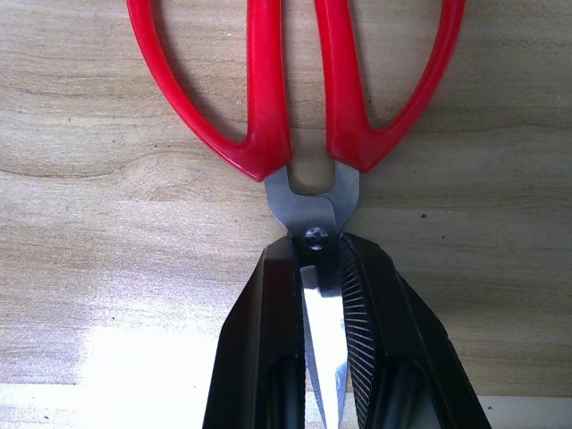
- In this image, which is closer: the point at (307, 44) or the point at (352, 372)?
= point at (352, 372)
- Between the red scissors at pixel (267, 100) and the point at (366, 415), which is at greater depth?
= red scissors at pixel (267, 100)
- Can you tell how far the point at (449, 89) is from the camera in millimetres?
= 107
